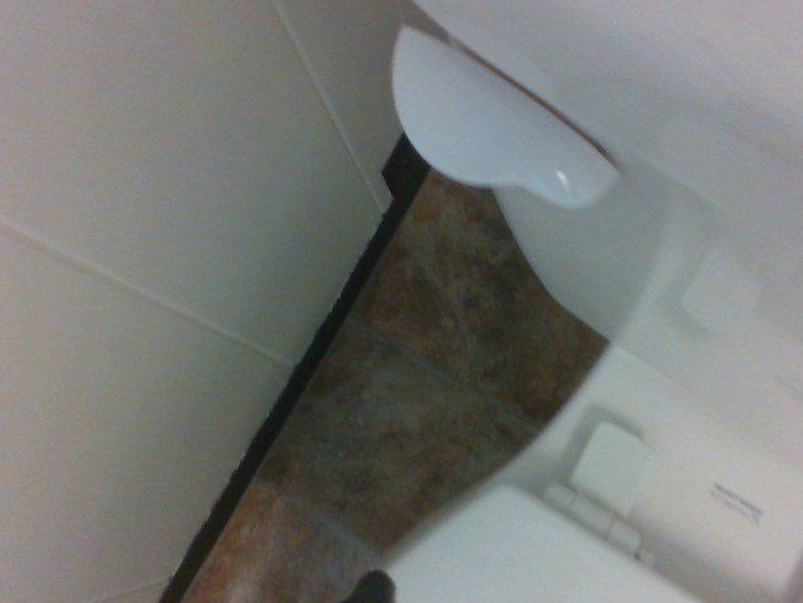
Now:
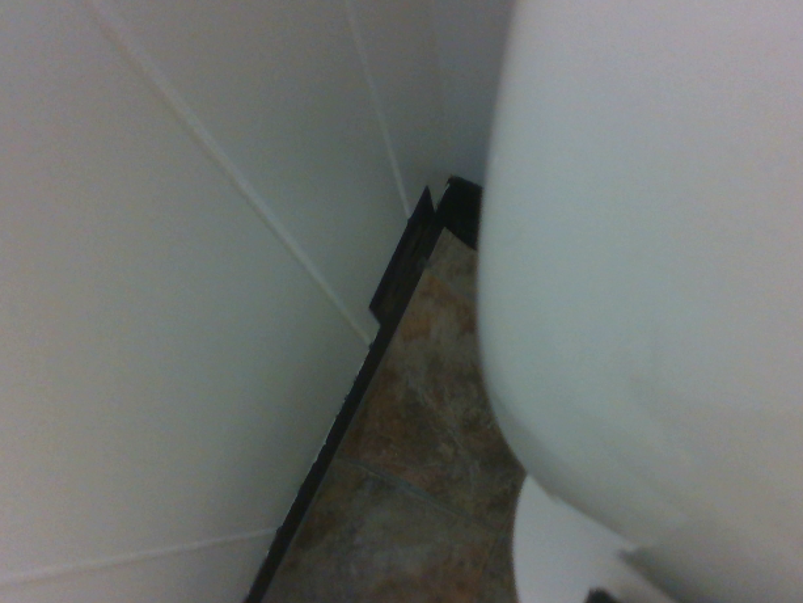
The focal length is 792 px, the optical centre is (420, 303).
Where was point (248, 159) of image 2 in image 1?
out of view
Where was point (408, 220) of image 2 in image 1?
hidden
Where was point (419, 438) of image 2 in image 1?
[425, 311]
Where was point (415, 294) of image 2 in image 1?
[429, 181]
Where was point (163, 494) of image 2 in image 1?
[198, 262]
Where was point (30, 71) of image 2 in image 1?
out of view
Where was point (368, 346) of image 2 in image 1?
[382, 215]
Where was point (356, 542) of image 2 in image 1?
[364, 395]
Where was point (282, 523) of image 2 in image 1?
[298, 362]
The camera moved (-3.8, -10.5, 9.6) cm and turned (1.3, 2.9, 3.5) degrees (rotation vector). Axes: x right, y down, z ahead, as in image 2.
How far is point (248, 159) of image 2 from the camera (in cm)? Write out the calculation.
Match in image 1: out of view, so can't triangulate
Depth: about 35.2 cm
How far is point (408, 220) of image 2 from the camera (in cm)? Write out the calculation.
Match in image 1: hidden, so can't triangulate
Depth: about 65.7 cm
